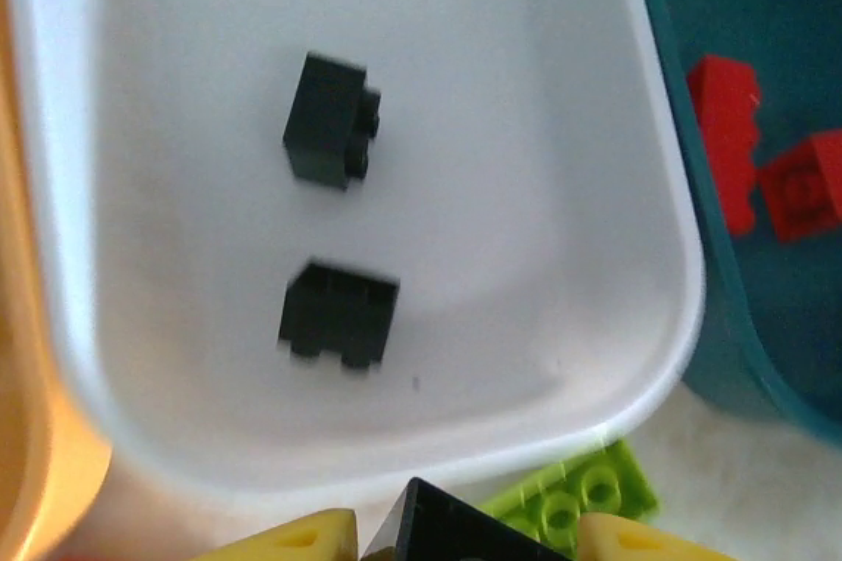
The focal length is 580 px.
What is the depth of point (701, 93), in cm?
20.4
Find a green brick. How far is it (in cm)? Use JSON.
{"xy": [599, 482], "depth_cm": 19.2}
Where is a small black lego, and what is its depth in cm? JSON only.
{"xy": [331, 128], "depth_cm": 17.7}
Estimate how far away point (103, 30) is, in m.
0.177
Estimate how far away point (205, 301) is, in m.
0.190
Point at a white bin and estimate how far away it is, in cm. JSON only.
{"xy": [521, 199], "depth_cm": 21.8}
